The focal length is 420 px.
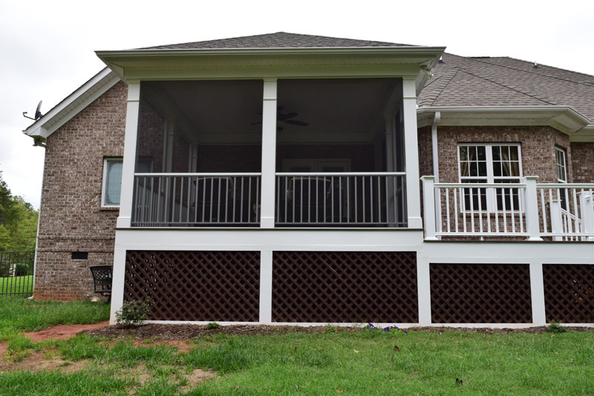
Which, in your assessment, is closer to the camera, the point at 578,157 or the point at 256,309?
the point at 256,309

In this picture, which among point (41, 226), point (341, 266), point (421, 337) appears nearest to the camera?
point (421, 337)

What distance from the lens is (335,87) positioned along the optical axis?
7891 mm

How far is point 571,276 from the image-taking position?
20.6ft

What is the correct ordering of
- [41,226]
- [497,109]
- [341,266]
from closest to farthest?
1. [341,266]
2. [497,109]
3. [41,226]

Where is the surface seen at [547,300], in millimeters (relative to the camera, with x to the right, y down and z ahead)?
(3685, 1512, 6211)

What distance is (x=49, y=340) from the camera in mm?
5363

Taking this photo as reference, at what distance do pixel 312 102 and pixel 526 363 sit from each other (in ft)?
20.4

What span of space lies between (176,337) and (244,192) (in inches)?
171

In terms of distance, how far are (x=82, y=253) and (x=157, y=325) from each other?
476 centimetres

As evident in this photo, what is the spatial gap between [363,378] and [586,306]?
4412mm

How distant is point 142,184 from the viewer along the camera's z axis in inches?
275

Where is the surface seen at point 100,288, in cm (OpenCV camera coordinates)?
(-428, 196, 920)

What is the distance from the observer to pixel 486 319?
614cm

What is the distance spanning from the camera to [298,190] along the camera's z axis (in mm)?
8719

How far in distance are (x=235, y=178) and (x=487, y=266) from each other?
13.7 feet

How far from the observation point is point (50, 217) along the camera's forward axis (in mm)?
9945

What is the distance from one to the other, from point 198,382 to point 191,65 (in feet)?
16.1

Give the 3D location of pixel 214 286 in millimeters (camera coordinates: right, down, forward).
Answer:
(-1237, 1337, 6367)

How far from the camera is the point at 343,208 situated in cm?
946

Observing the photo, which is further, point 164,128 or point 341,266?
point 164,128

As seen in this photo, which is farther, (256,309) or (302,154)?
(302,154)

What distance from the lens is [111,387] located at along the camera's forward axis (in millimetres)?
3539
